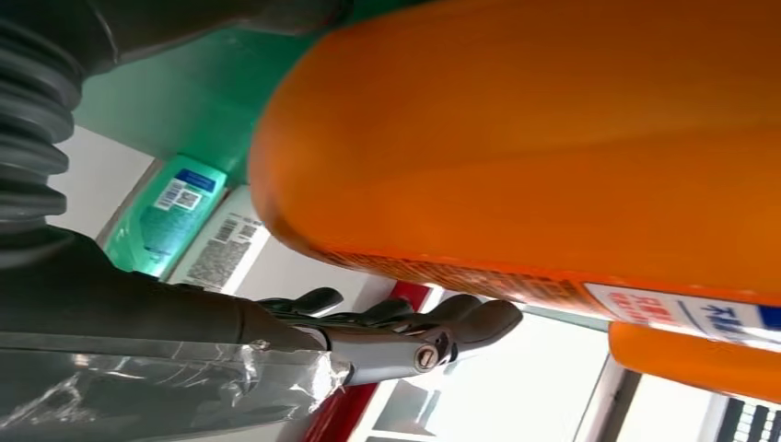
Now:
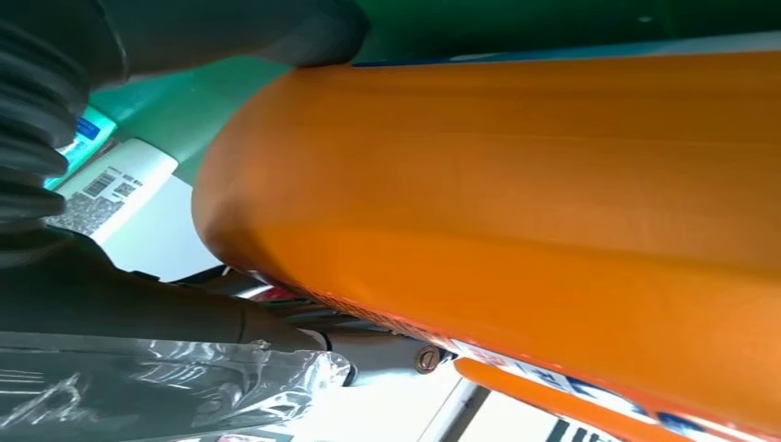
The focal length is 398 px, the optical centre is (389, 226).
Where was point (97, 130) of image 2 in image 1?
[213, 183]
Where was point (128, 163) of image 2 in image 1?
[244, 207]
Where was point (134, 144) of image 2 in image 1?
[244, 189]
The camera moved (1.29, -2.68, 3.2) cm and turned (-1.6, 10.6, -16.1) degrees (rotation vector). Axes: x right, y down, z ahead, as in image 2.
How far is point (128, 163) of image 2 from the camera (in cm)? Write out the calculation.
Same point in image 1: (244, 207)
Lens distortion: small
Corrected for the turn = (244, 207) rotated by (1.6, -10.6, 16.1) degrees = (168, 140)
Parallax in x = 168 - 128 = 40 px
Pixels from centre = 168 - 389 = -221 px
Depth = (focal length × move right - pixels from centre × move ahead) / parallax = (398 × 1.29 - (-221) × 3.2) / 40 = (513.42 - (-707.2)) / 40 = 1220.62 / 40 = 30.5 cm
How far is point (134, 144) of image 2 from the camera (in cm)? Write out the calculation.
Same point in image 1: (244, 189)
Lens distortion: small
Corrected for the turn = (244, 189) rotated by (1.6, -10.6, 16.1) degrees = (173, 121)
Parallax in x = 173 - 134 = 39 px
Pixels from centre = 173 - 389 = -216 px
Depth = (focal length × move right - pixels from centre × move ahead) / parallax = (398 × 1.29 - (-216) × 3.2) / 39 = (513.42 - (-691.2)) / 39 = 1204.62 / 39 = 30.9 cm
